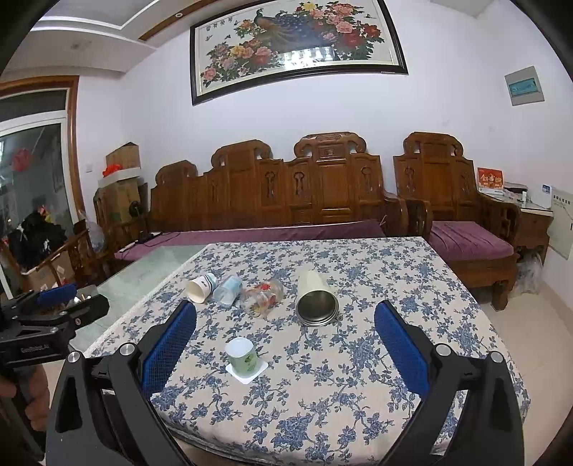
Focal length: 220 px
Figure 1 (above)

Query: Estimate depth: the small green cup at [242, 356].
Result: Depth: 0.321 m.
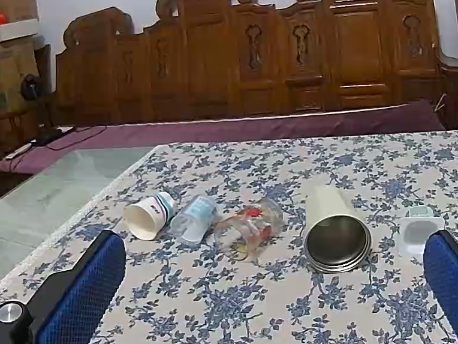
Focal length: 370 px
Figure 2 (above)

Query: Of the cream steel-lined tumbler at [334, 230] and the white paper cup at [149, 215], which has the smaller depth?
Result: Looks like the cream steel-lined tumbler.
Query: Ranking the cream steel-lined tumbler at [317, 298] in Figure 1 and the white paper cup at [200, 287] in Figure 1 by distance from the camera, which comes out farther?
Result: The white paper cup.
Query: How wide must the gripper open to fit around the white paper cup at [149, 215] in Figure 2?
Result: Maybe 0.069 m.
